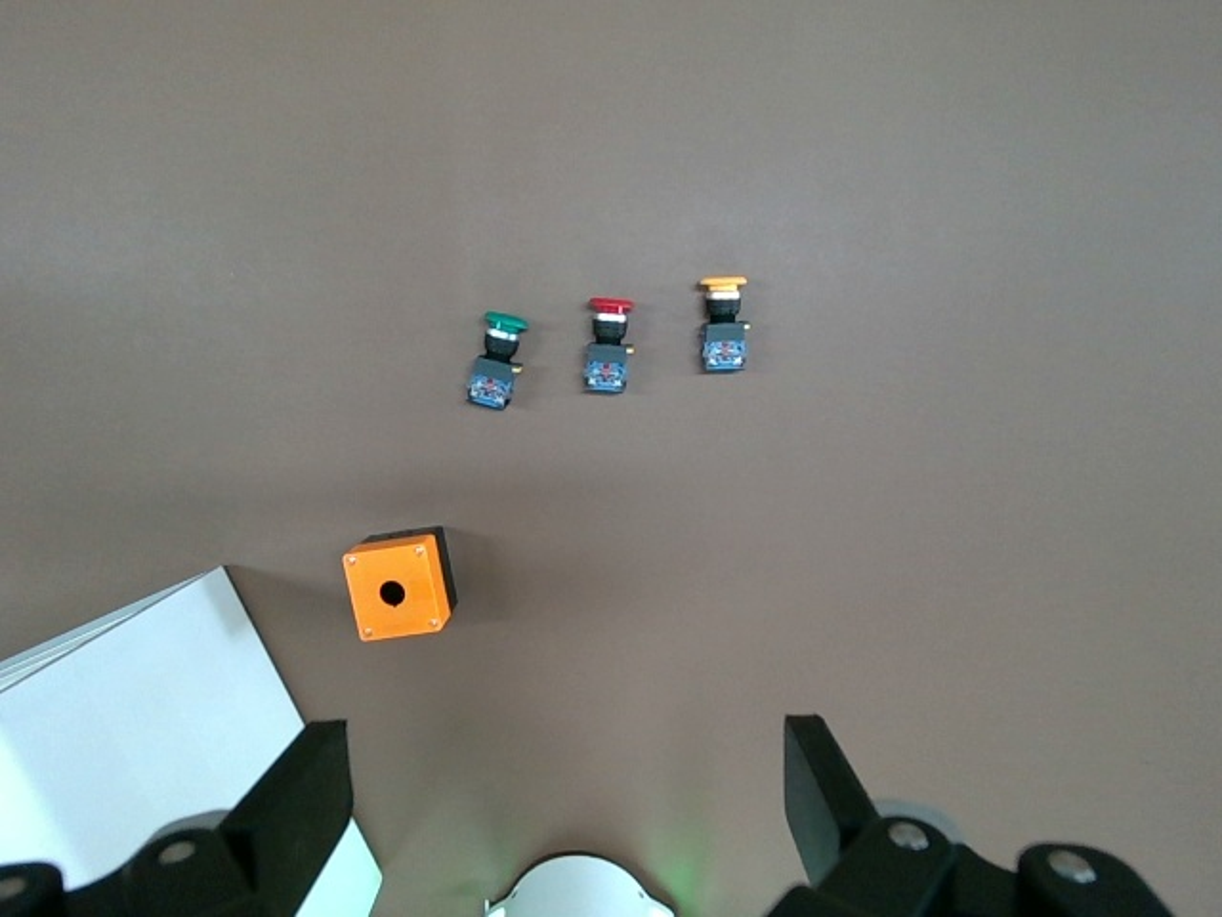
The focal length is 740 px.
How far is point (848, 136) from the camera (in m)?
0.613
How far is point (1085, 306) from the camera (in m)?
0.634
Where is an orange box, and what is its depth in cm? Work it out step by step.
Location: (401, 581)
Edges: (390, 534), (411, 635)
Span in the image = √((411 − 390)² + (635 − 534)²) = 103 px
Real span ≈ 8.8 cm
Depth = focal length × real span ÷ span in the image = 740 × 8.8 ÷ 103 = 63.2 cm
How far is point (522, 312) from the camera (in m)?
0.643
